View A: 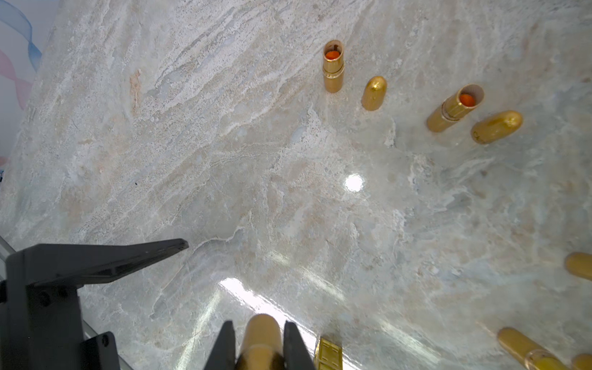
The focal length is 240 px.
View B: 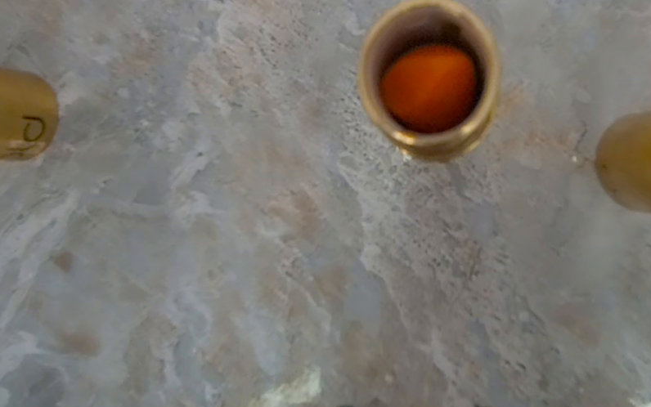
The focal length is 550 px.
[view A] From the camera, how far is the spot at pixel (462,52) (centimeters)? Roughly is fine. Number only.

25

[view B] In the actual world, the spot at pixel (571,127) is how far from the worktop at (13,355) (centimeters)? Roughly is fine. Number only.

13

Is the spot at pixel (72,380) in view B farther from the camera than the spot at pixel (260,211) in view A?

no

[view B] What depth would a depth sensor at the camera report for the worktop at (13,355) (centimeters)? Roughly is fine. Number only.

15

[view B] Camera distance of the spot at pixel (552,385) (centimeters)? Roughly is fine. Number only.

12

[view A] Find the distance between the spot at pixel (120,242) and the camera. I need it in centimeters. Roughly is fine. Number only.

30

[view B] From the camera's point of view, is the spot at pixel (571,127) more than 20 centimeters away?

no

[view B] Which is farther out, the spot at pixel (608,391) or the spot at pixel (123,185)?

spot at pixel (123,185)

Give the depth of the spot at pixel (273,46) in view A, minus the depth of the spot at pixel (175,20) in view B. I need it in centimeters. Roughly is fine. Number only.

14

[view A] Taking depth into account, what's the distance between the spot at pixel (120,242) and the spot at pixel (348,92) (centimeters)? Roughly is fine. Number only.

33

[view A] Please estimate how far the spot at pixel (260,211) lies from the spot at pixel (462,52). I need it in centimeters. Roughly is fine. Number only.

24

